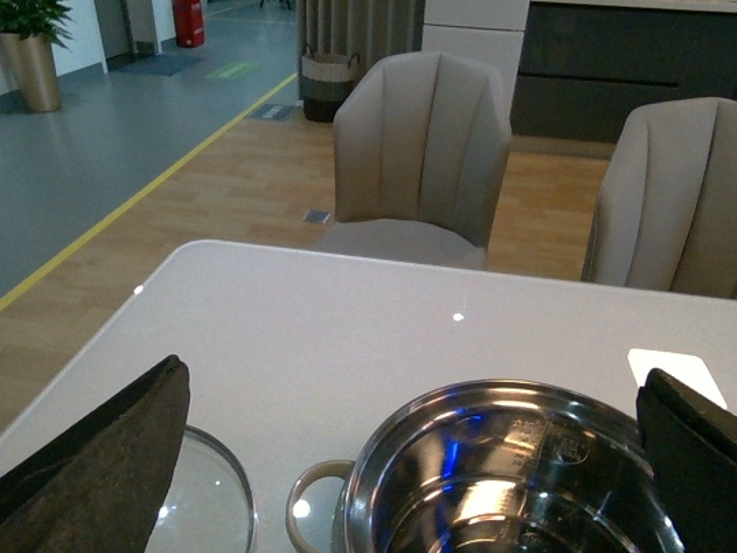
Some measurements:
<question>Pixel (x=682, y=481) — depth? Reply in plain English.</question>
<answer>Along the camera's viewing axis, pixel (x=682, y=481) is 89 millimeters out.</answer>
<question>How far does pixel (x=330, y=294) sit from pixel (x=728, y=144)? Reply in plain English.</question>
<answer>The Euclidean distance from pixel (x=728, y=144) to pixel (x=330, y=294) measures 915 millimeters.</answer>
<question>Which is at less depth: pixel (x=644, y=136) or pixel (x=718, y=529)? Reply in plain English.</question>
<answer>Comparing how far pixel (x=644, y=136) and pixel (x=718, y=529) are from the camera, the nearer is pixel (x=718, y=529).</answer>
<question>What's the depth to pixel (x=682, y=381)? Reply in plain English.</question>
<answer>From the look of it, pixel (x=682, y=381) is 634 millimeters from the camera.</answer>
